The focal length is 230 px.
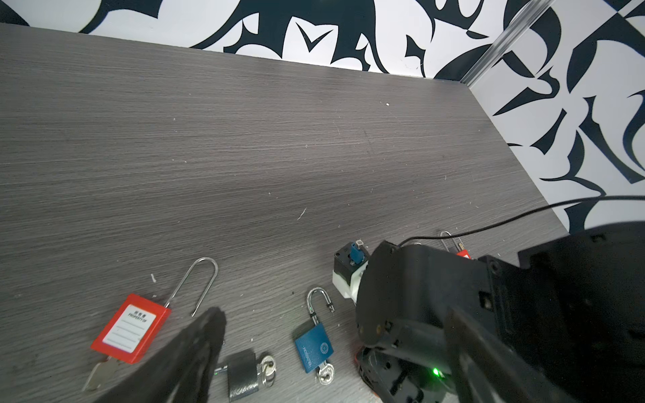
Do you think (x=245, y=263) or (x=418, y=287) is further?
(x=245, y=263)

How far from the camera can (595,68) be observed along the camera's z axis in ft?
1.795

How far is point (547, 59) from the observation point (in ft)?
2.044

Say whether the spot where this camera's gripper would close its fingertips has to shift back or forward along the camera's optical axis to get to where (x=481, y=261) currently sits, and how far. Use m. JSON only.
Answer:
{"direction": "forward", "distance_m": 0.037}

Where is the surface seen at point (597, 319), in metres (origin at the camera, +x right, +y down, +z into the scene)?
(0.125, 0.056, 0.105)

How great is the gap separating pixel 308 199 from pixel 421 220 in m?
0.218

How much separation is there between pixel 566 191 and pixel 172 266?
36.06 inches

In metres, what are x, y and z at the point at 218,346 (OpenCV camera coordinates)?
(-0.047, 0.060, 0.094)

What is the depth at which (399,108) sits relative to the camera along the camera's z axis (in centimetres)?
56.6

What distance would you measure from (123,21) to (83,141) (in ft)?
0.719

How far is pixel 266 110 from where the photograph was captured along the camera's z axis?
0.416m

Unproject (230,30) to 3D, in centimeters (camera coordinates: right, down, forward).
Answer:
(-19.5, -29.3, 43.5)

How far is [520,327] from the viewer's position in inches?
4.24

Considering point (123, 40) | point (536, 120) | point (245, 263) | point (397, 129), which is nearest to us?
point (245, 263)

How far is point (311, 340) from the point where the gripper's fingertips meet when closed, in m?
0.203

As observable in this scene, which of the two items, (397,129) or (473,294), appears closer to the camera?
(473,294)

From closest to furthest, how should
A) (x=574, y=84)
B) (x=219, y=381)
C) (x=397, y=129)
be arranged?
(x=219, y=381)
(x=397, y=129)
(x=574, y=84)

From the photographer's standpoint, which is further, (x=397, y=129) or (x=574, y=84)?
(x=574, y=84)

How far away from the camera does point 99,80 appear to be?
331 millimetres

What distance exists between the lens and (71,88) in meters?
0.312

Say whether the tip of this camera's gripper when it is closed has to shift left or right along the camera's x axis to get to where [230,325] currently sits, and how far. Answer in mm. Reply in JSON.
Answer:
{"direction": "left", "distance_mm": 113}

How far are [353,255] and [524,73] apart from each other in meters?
0.808

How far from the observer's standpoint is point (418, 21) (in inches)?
22.03

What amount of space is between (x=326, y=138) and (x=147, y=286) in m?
0.331

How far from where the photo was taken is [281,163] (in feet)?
1.230

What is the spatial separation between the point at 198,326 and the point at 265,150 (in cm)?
32.0

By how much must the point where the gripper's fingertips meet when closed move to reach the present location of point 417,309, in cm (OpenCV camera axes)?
(4.2, 0.2, 1.4)
